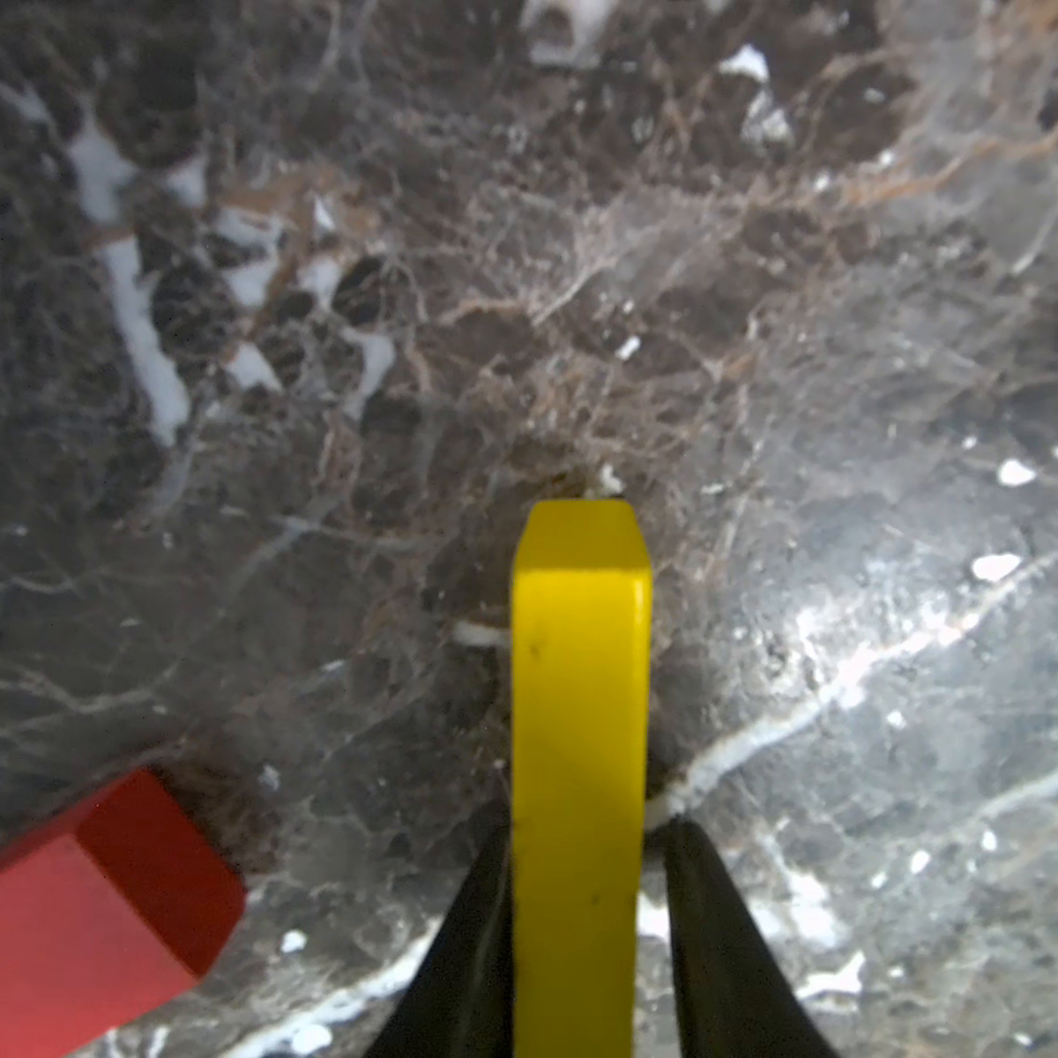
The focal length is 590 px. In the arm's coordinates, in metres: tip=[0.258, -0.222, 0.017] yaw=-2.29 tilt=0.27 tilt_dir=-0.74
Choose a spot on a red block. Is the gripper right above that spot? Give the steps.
Red block: at (30, 923)
Spot straight below the gripper: (587, 849)
Gap right in the picture ≈ -0.081 m
Gap up in the picture ≈ -0.003 m
Picture right, in the arm's axes = (cos(yaw), sin(yaw)) = (cos(-2.29), sin(-2.29)) = (-0.659, -0.752)
Picture up, in the arm's axes = (-sin(yaw), cos(yaw)) = (0.752, -0.659)
Move = gap right × picture right + gap up × picture up = -0.081 × (-0.659, -0.752) + (-0.003) × (0.752, -0.659) = (0.051, 0.063) m
New position = tip + move = (0.258, -0.222) + (0.051, 0.063) = (0.309, -0.159) m
Distance to move = √(0.051² + 0.063²) = 0.081 m
Lined up (within 0.02 m)? 0.081 ≥ 0.02, so no
